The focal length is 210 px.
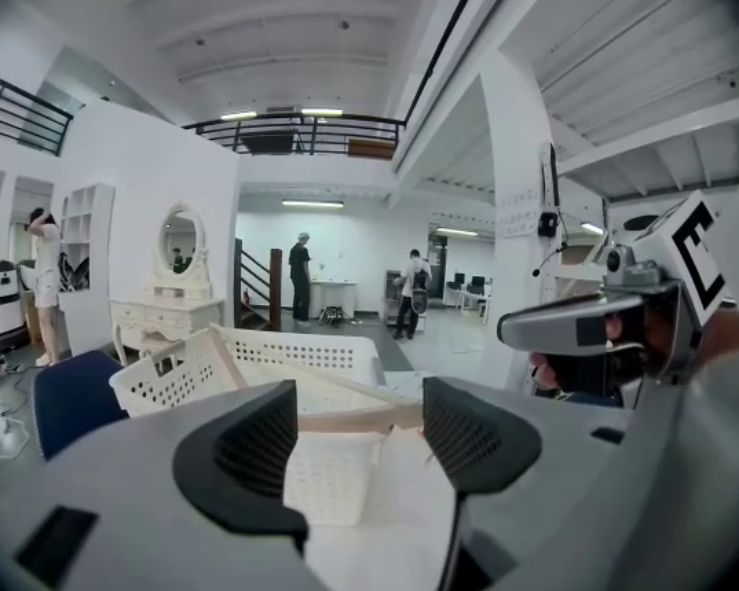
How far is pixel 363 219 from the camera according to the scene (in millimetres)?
4323

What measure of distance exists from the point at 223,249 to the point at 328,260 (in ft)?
9.452

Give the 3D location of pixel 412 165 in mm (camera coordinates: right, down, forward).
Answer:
(537, -1596, 2257)

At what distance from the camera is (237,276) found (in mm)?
1712

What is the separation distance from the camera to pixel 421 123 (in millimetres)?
1752

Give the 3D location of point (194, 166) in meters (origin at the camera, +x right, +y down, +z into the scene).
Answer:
(-1.581, -1.150, 1.320)

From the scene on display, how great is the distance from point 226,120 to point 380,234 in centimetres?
384.0

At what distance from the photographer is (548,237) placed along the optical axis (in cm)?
71.0

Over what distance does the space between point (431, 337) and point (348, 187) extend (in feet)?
10.002

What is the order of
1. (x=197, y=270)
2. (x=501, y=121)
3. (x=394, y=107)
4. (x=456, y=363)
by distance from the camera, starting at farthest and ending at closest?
(x=394, y=107) > (x=456, y=363) > (x=197, y=270) > (x=501, y=121)

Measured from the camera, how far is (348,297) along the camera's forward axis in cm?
414.0

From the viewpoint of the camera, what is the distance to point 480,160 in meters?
2.323

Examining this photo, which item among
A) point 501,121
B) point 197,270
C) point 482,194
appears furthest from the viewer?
point 482,194

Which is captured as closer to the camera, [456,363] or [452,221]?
[456,363]

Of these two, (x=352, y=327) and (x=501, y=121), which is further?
(x=352, y=327)

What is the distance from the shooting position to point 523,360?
0.804 meters

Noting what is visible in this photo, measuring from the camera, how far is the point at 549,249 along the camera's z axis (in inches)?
28.67

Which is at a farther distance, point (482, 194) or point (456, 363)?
point (482, 194)

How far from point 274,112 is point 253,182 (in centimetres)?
439.6

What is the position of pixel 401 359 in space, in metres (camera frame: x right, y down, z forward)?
(0.419, 0.850, 2.686)

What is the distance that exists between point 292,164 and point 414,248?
3050 millimetres

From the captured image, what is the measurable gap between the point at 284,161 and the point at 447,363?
3.983 metres

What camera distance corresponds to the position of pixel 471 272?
5.314 meters
